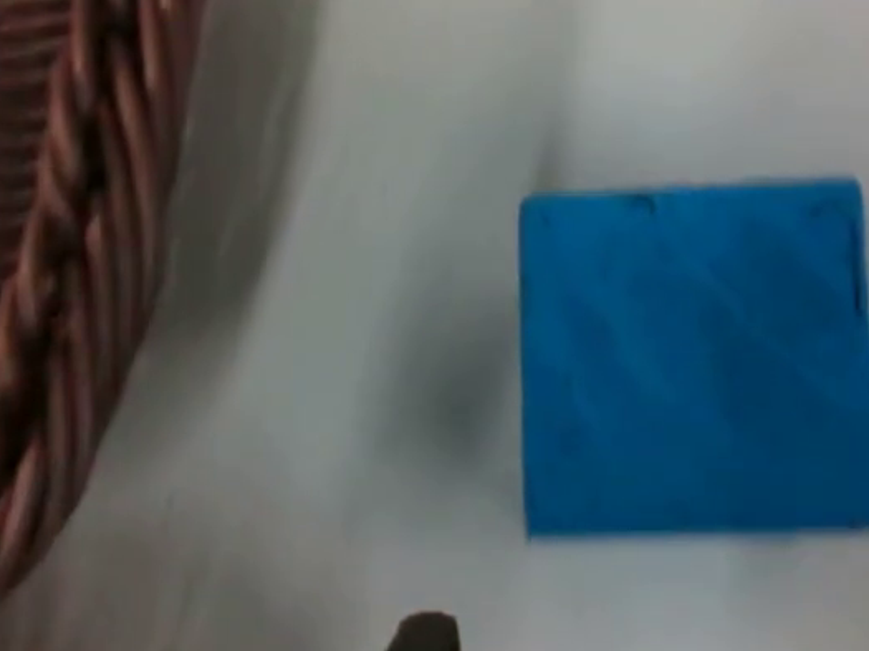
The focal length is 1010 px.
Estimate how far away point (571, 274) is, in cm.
14.3
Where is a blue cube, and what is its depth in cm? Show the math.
Position in the image: (694, 328)
Edges: (692, 189), (705, 530)
Size in the image = sqrt((705 - 692)**2 + (530 - 189)**2) = 341 px
Actual size ~ 4.9 cm
Depth = focal length * actual size / size in the image = 1010 * 4.9 / 341 = 14.5 cm
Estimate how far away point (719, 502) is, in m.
0.14
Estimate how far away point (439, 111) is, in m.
0.20
